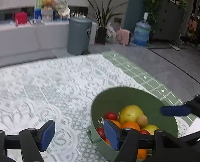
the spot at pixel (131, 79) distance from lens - 56 cm
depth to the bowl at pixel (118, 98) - 35 cm
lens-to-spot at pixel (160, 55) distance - 225 cm
